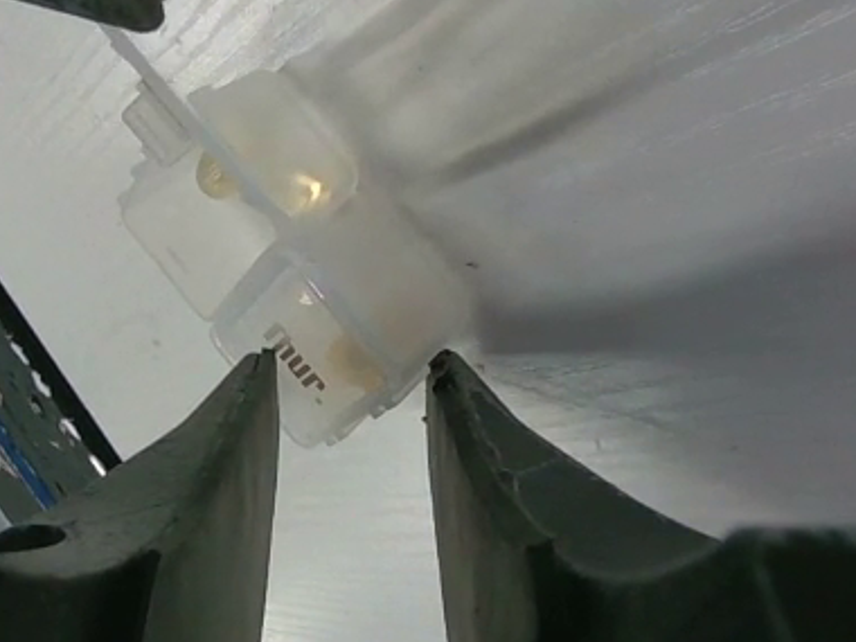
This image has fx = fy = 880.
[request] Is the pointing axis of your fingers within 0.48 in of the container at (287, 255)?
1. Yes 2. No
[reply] 2
